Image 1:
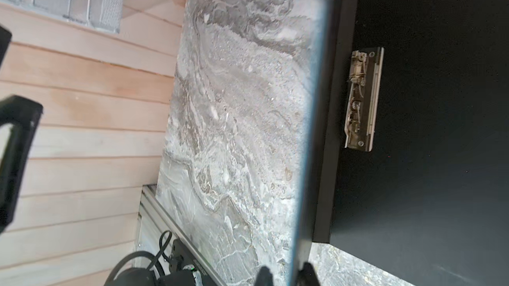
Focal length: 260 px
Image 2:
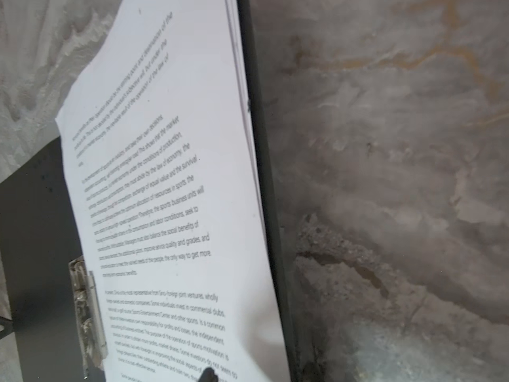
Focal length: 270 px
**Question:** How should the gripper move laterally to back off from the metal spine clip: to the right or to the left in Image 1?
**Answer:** left

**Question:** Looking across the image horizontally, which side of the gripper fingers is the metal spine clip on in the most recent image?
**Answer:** left

